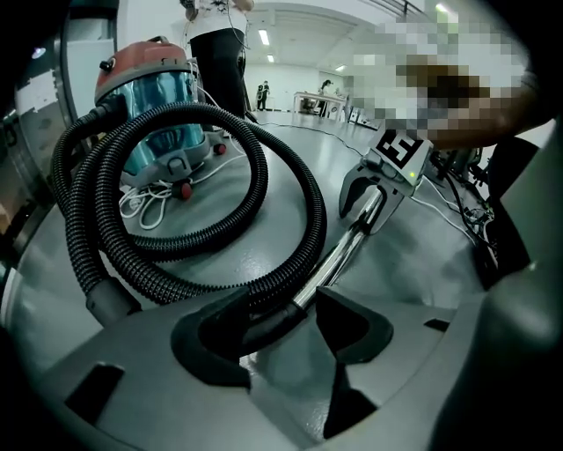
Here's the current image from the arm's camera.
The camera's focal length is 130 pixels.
Question: Distance, the point @ [274, 327] to pixel [276, 108]? Give it in inches.
Answer: approximately 334.8 inches

Question: Depth estimate for the point @ [274, 327], please. Give it in inches.
Answer: approximately 5.3 inches

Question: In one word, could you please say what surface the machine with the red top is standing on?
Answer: Floor

Question: Given 23 inches, is pixel [328, 247] nearer the camera than that? Reply YES or NO.
Answer: YES

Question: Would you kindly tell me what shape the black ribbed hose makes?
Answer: It curves around in large, rounded loops.

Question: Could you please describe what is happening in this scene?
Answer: A canister vacuum cleaner with a red top stands on a smooth grey floor, with its long black ribbed hose looped in front of it. A gripper with a black-and-white marker on it is at the shiny metal tube, while dark gripper jaws are visible in the foreground. People and a table can be seen further back in the bright room.

Question: Compute the depth of pixel [325, 177] in camera coordinates. Give it in inches.
Answer: approximately 17.0 inches

